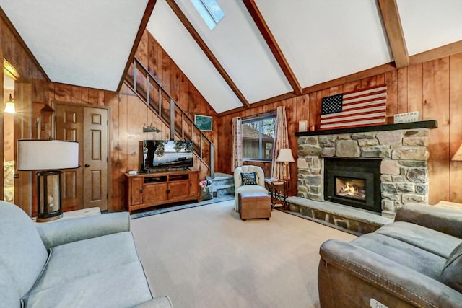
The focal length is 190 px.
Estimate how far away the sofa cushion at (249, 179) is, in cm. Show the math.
Edges: (241, 178), (256, 178)
True span: about 31.4 cm
Span in the image = 256 - 241 = 15 px
Depth = focal length * true span / span in the image = 190 * 31.4 / 15 = 397.7 cm
